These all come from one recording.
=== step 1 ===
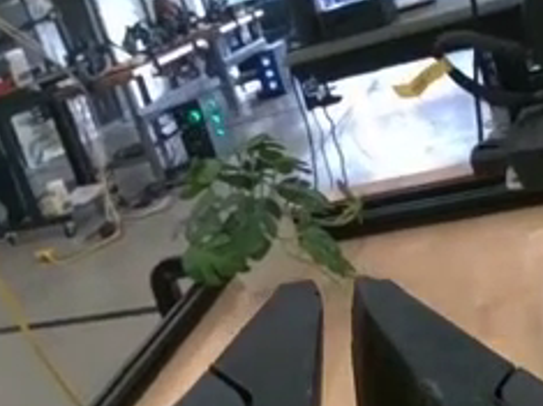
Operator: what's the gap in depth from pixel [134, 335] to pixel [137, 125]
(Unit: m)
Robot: 1.67 metres
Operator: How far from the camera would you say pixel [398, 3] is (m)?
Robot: 1.28 metres
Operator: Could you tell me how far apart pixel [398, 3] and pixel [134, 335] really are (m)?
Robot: 1.65 metres
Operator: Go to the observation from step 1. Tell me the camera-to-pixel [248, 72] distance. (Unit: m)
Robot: 4.69 metres
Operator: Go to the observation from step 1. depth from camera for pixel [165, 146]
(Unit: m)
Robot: 4.28 metres
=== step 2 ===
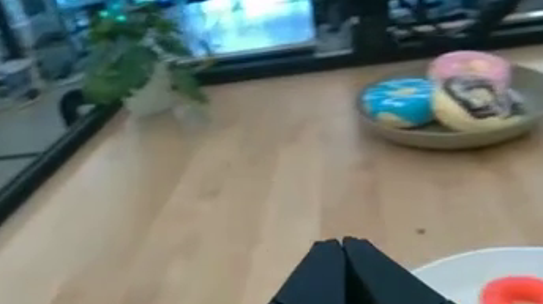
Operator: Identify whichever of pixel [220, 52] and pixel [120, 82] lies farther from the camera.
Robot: pixel [220, 52]
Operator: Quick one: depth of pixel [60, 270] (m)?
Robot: 0.39 metres
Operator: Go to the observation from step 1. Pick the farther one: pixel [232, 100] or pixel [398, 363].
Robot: pixel [232, 100]
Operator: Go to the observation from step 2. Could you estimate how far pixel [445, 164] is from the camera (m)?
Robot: 0.43 metres
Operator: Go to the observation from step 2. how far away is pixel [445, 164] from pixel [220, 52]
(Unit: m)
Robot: 0.46 metres
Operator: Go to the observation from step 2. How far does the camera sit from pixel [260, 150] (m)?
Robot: 0.51 metres
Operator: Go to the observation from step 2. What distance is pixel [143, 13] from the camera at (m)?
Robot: 0.66 metres
